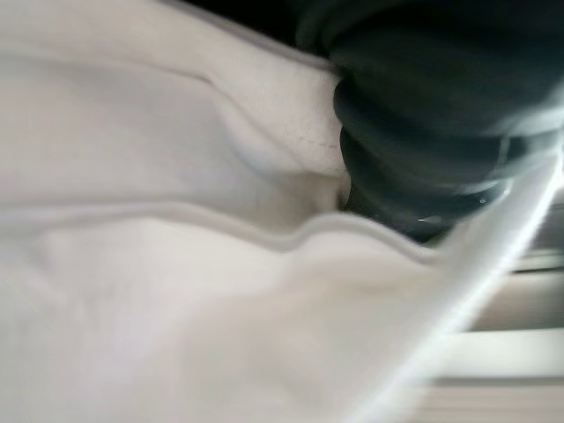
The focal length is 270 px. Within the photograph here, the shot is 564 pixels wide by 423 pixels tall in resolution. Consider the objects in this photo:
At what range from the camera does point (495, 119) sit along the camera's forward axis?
2.01 inches

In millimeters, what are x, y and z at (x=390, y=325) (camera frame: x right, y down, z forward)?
(35, 34, 92)

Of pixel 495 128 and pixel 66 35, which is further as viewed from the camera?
pixel 66 35

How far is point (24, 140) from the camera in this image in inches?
3.93

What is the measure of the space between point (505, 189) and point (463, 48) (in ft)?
0.131

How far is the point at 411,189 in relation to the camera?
0.070 meters

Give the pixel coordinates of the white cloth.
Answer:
[177, 265]

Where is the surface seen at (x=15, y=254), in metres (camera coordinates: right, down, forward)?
(-0.100, 0.010, 0.100)

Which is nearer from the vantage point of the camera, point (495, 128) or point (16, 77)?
point (495, 128)

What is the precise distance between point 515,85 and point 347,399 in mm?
99

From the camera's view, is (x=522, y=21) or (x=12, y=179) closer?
(x=522, y=21)

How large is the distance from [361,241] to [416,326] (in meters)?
0.034

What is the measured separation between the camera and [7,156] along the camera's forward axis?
0.324 feet

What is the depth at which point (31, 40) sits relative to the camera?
0.092m

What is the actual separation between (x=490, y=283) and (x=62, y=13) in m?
0.161

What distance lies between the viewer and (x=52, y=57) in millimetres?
97

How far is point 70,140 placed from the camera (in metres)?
0.102

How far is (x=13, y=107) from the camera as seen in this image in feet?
0.323
